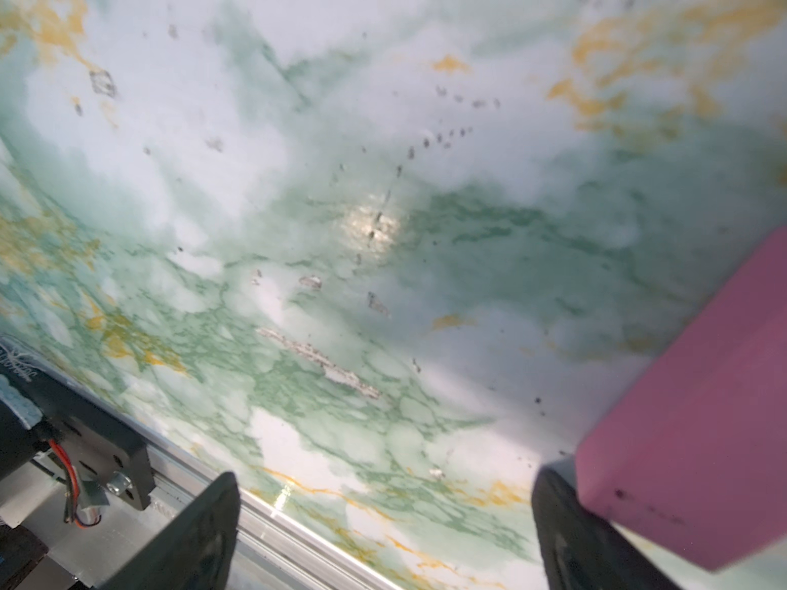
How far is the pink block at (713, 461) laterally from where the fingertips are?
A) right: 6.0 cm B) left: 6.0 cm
A

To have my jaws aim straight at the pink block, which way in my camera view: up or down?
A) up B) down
A

